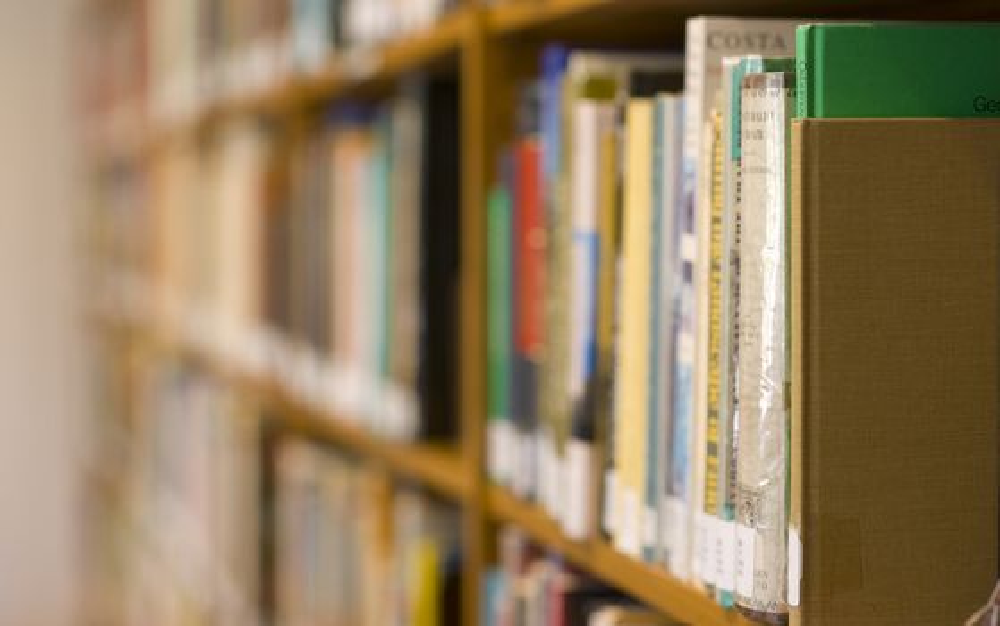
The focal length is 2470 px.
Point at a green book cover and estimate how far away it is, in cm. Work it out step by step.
Location: (500, 303)
Edge pixels: (500, 186), (500, 419)
Size in the image = 419 - 186 = 233 px
Actual size ~ 15.3 cm
Depth = focal length * actual size / size in the image = 2470 * 15.3 / 233 = 162.2 cm
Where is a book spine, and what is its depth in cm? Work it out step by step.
Location: (712, 358)
Edge pixels: (709, 583), (716, 111)
Size in the image = sqrt((716 - 709)**2 + (583 - 111)**2) = 472 px
Actual size ~ 24.5 cm
Depth = focal length * actual size / size in the image = 2470 * 24.5 / 472 = 128.2 cm
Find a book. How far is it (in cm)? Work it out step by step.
Location: (693, 260)
Edge pixels: (682, 576), (720, 18)
Size in the image = sqrt((720 - 682)**2 + (576 - 18)**2) = 559 px
Actual size ~ 29.5 cm
Depth = focal length * actual size / size in the image = 2470 * 29.5 / 559 = 130.3 cm
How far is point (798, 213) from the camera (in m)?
1.161
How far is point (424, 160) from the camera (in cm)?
179.6
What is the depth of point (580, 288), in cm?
145.0
